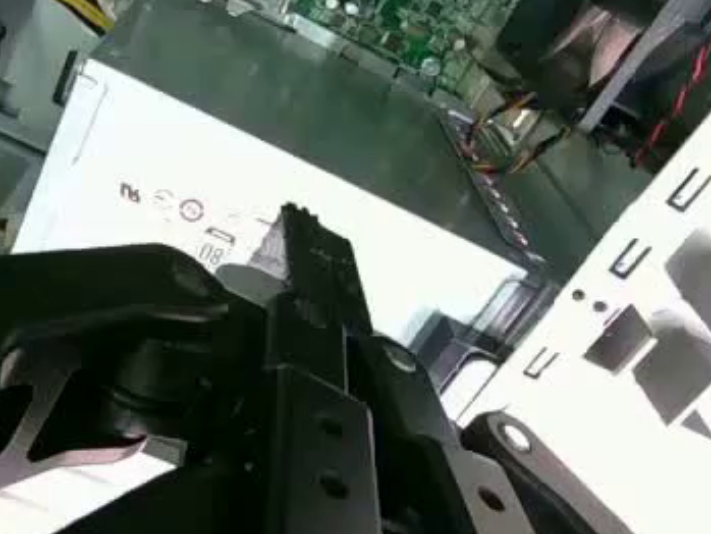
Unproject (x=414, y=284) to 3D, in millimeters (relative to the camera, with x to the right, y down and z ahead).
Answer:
(16, 5, 235)

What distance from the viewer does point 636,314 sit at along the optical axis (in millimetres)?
408

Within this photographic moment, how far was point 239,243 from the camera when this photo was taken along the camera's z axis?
22.4 cm

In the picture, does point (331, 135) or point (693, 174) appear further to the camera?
point (331, 135)

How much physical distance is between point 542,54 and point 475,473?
0.653 feet

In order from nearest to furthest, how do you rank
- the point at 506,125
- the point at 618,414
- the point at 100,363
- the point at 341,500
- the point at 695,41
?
the point at 341,500
the point at 100,363
the point at 695,41
the point at 506,125
the point at 618,414

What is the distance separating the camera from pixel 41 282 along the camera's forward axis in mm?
99

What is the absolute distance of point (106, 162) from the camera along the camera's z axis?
0.209 m

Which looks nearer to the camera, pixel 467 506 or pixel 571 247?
pixel 467 506

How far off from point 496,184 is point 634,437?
0.836 ft

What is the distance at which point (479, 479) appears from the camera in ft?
0.320

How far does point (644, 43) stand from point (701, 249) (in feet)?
0.783

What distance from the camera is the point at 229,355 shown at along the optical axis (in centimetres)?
11.5

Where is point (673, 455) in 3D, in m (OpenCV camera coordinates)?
(0.183, 0.110, 0.492)

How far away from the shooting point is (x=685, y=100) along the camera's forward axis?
211 millimetres

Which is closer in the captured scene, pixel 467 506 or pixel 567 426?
pixel 467 506

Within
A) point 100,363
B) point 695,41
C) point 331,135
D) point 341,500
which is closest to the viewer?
point 341,500

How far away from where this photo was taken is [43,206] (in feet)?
0.700

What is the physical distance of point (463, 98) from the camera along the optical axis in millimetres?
356

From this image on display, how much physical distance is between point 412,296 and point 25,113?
215 millimetres

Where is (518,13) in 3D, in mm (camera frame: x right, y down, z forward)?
(54, -86, 288)

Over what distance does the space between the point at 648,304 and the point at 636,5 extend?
0.768ft

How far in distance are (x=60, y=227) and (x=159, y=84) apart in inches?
1.91
